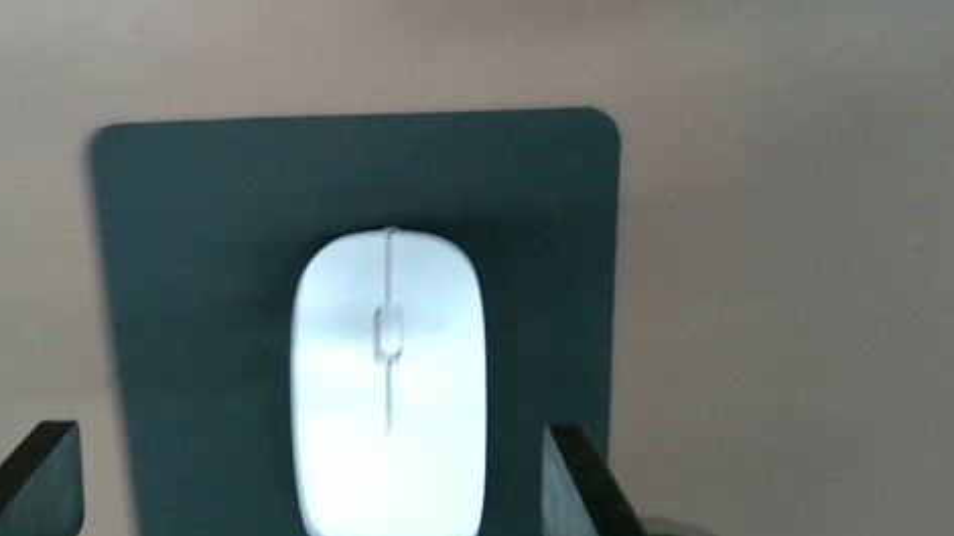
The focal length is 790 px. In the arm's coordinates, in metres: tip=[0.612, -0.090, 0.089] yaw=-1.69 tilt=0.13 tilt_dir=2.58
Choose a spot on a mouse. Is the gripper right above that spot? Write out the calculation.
Mouse: at (388, 394)
Where the gripper would land: (338, 334)
Gap right in the picture ≈ 0.014 m
Gap up in the picture ≈ -0.018 m
Picture right, in the arm's axes = (cos(yaw), sin(yaw)) = (cos(-1.69), sin(-1.69)) = (-0.119, -0.993)
Picture up, in the arm's axes = (-sin(yaw), cos(yaw)) = (0.993, -0.119)
Move = gap right × picture right + gap up × picture up = 0.014 × (-0.119, -0.993) + (-0.018) × (0.993, -0.119) = (-0.020, -0.012) m
Goal = tip + move = (0.612, -0.090) + (-0.020, -0.012) = (0.592, -0.102) m
Length of the move = √((-0.020)² + (-0.012)²) = 0.023 m
Lined up (within 0.02 m)? 0.023 ≥ 0.02, so no
